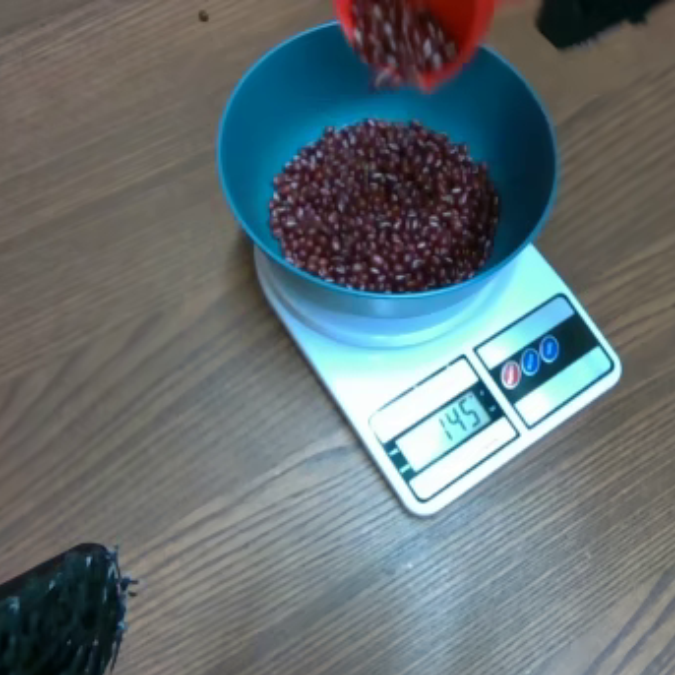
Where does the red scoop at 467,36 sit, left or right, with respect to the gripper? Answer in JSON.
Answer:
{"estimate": "right"}
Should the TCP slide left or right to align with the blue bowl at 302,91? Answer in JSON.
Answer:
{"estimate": "left"}
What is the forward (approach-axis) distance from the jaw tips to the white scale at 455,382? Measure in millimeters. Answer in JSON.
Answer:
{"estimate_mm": 243}
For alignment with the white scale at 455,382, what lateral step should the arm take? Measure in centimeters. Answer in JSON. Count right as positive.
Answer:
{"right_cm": 1.3}
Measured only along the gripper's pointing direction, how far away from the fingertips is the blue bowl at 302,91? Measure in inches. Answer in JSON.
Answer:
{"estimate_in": 12.1}
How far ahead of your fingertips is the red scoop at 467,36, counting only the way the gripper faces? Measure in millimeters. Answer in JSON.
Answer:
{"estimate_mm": 193}
